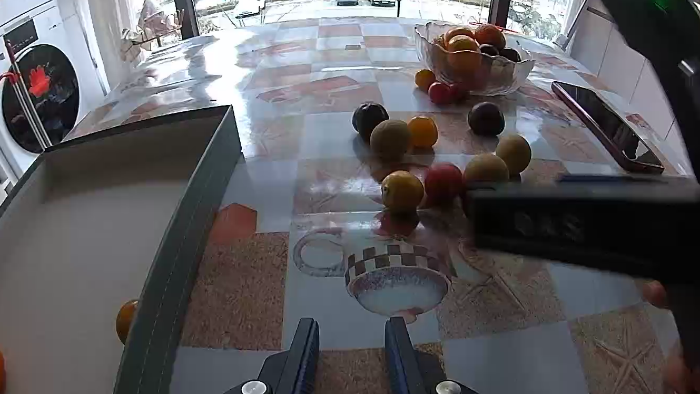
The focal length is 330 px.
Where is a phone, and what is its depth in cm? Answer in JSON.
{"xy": [607, 125], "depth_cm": 24.7}
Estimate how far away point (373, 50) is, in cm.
35.9
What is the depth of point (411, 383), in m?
0.080
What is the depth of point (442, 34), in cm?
30.0
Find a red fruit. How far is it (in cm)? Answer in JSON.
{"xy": [443, 179], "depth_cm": 16.9}
